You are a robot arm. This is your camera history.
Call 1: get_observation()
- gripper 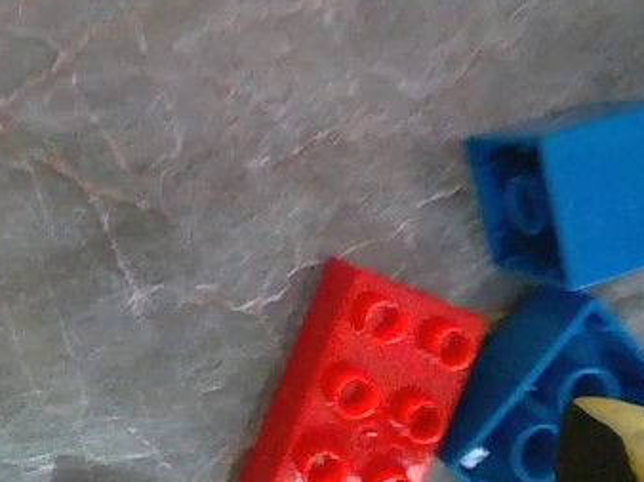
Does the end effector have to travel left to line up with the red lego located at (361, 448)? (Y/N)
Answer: N
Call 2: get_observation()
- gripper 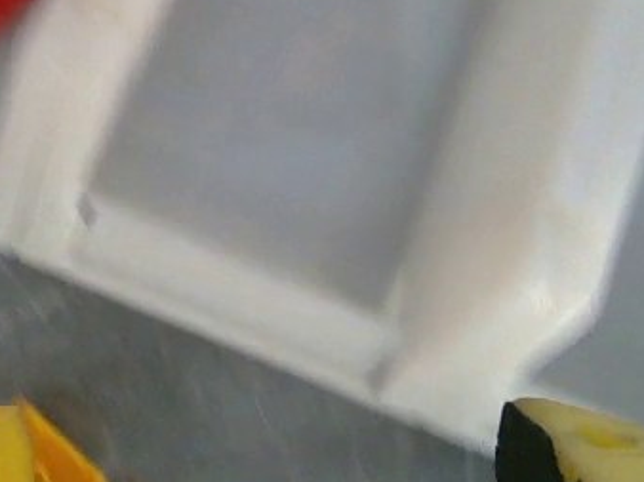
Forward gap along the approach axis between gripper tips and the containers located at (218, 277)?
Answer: 9.3 centimetres
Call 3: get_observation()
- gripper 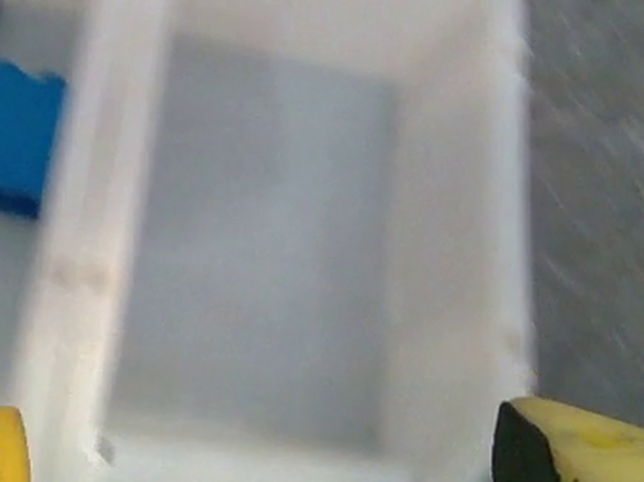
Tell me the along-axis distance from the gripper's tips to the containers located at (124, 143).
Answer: 10.7 centimetres
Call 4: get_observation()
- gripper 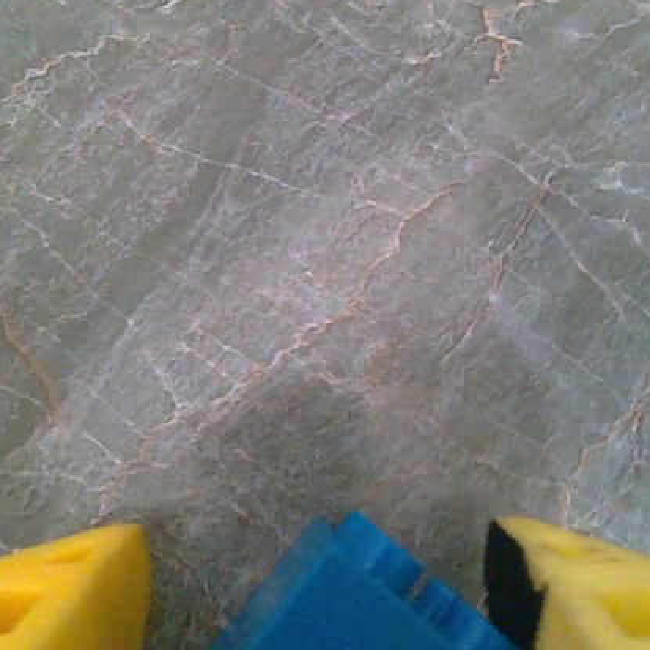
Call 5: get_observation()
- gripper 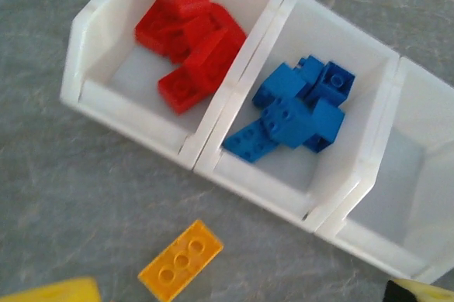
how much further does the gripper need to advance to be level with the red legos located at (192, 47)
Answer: 22.5 centimetres
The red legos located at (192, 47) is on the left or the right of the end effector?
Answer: left
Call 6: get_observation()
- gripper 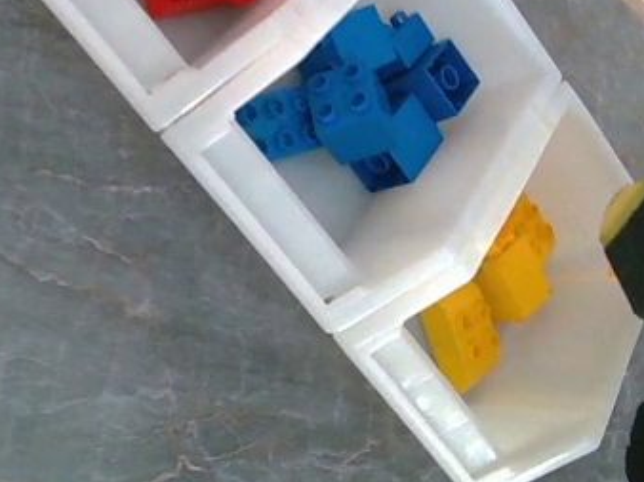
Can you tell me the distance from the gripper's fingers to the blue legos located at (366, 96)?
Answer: 26.4 centimetres
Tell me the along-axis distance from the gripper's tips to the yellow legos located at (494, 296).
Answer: 27.1 centimetres
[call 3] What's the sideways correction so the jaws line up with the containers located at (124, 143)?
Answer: 3.4 centimetres left
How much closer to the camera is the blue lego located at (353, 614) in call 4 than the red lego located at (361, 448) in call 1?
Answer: 8.1 centimetres
